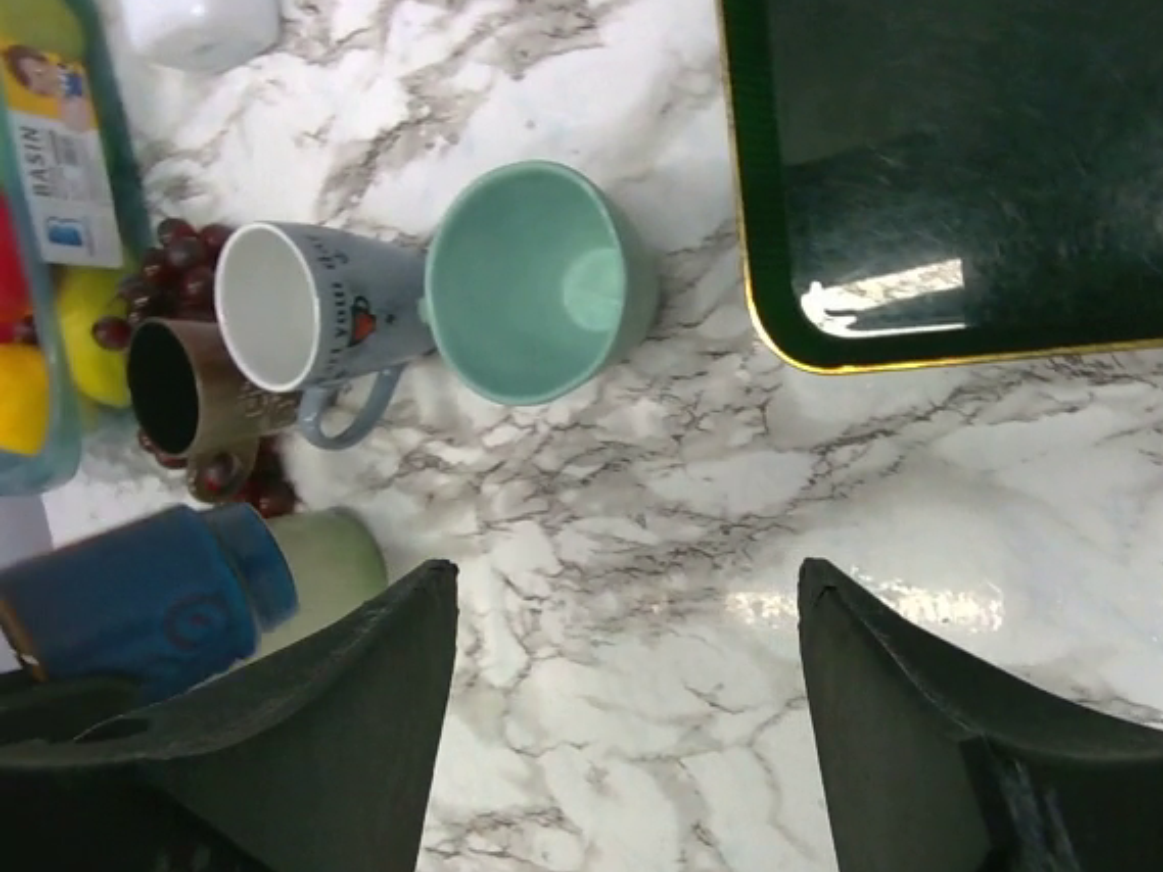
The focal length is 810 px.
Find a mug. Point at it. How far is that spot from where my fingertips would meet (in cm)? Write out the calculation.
Where the fingertips would meet: at (626, 580), depth ≈ 14.9 cm
Mug: at (315, 301), depth ≈ 31.2 cm
Ahead = object depth - fingertip depth = 31.2 - 14.9 = 16.3 cm
Right of the fingertips ≈ -12.8 cm
Down from the fingertips ≈ -8.7 cm
Distance = √(ahead² + right² + down²) = √(16.3² + (-12.8)² + (-8.7)²) = 22.5 cm
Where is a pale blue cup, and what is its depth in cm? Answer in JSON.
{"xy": [542, 276], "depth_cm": 34.3}
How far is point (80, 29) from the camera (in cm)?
49.1
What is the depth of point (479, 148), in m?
0.365
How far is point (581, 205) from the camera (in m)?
0.301
